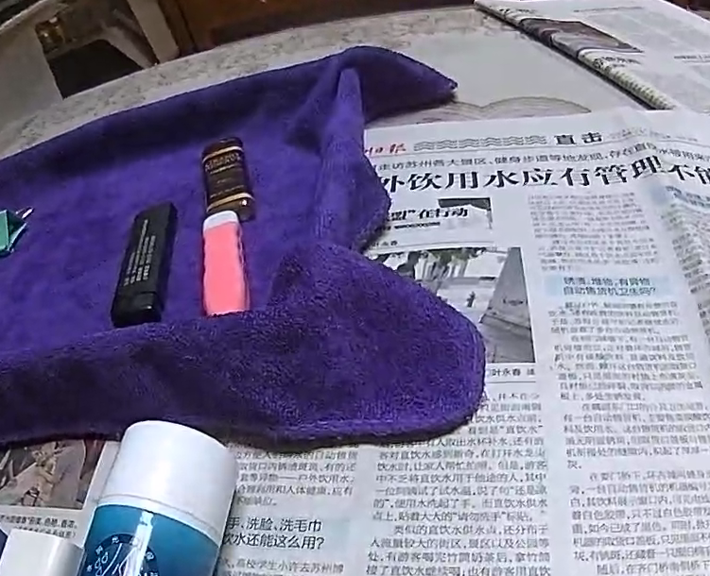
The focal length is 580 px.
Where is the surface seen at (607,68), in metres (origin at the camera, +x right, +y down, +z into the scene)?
(0.156, -0.149, 0.331)

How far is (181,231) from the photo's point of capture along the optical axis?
272 millimetres

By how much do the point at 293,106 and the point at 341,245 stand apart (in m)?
0.159

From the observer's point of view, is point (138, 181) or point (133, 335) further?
point (138, 181)

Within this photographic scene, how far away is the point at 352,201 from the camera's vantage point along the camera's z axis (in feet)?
0.714

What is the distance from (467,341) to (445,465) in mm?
40

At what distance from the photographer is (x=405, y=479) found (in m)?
0.159

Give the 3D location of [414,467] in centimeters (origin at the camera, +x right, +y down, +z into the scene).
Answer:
(1.7, 5.1, 16.1)

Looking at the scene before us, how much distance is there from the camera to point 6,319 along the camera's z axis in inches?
10.25

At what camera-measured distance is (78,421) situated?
186mm

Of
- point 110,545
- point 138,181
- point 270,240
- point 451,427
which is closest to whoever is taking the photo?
point 110,545

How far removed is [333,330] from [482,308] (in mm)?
62

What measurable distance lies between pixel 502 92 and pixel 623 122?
0.083m

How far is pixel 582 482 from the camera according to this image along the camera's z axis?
147 mm

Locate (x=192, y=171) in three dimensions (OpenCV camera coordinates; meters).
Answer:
(-0.090, -0.069, 0.319)

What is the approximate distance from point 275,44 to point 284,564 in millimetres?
459

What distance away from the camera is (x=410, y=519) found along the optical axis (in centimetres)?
14.9

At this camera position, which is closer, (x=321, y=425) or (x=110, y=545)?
(x=110, y=545)

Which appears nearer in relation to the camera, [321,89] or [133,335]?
[133,335]

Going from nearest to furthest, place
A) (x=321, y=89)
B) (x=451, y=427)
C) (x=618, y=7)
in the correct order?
(x=451, y=427), (x=321, y=89), (x=618, y=7)

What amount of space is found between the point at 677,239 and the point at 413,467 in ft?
0.470

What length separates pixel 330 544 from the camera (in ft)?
0.484

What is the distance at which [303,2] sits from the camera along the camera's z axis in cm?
189.0
